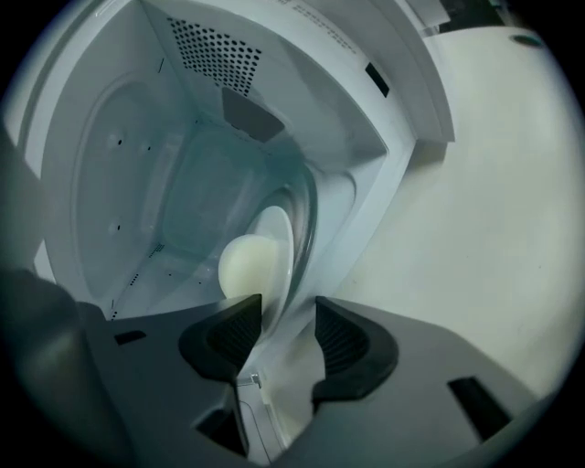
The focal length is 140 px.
At what distance from the camera does the spot at pixel (297, 189) appear? 0.151 metres
What distance is the spot at pixel (325, 202) from the camera at? 0.113 metres
Say how much deeper the spot at pixel (242, 197) sits than the spot at pixel (259, 106). 0.192 metres
Could you check which is nearer to the camera, the spot at pixel (366, 260) or the spot at pixel (371, 153)? the spot at pixel (371, 153)
What is the depth value of the spot at pixel (414, 177)? 0.097 metres
